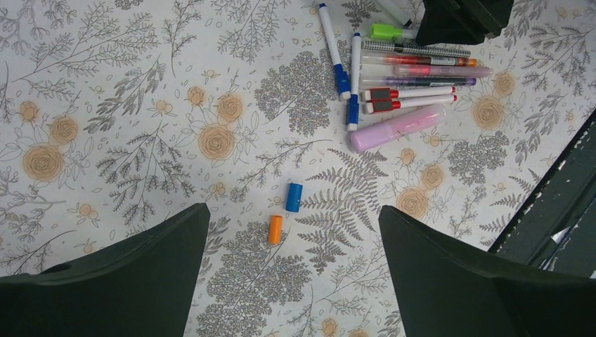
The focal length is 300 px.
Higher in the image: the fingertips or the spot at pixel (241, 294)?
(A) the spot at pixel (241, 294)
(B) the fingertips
B
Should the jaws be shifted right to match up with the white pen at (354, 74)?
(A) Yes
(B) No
A
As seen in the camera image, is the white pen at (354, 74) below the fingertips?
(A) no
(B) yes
A
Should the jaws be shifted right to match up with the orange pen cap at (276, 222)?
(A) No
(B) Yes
A
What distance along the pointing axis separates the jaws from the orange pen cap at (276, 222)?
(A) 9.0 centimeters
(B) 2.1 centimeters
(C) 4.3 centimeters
A
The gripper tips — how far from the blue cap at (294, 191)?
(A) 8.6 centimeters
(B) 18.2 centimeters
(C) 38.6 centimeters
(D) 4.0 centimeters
B
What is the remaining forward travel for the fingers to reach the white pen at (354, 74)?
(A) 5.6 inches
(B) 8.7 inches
B
